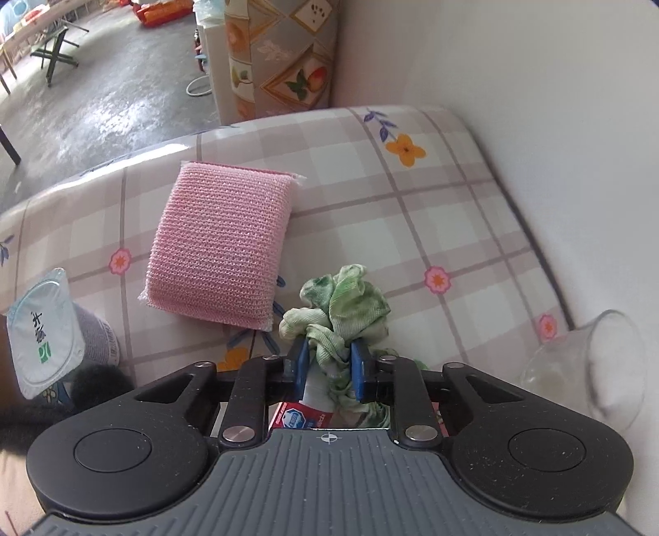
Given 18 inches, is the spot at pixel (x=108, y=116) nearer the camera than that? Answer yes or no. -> no
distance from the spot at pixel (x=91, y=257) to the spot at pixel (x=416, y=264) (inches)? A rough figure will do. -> 9 inches
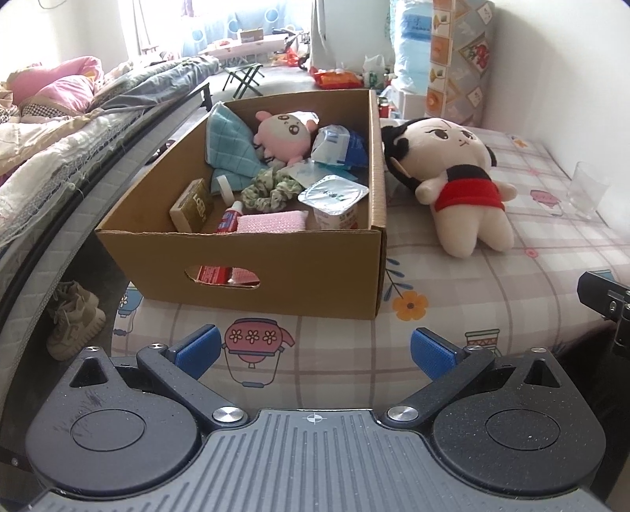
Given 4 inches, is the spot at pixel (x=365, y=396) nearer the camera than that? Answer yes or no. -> no
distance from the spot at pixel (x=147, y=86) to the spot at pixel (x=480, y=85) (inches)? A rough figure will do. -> 42 inches
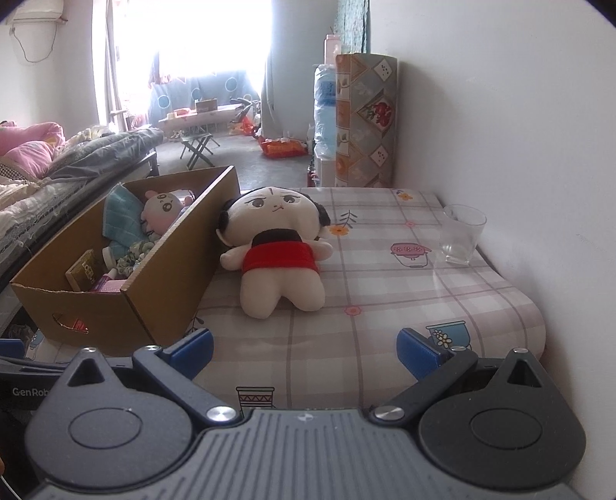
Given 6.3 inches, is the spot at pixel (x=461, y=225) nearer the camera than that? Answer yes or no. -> no
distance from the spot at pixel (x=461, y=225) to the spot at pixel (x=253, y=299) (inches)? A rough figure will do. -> 12 inches
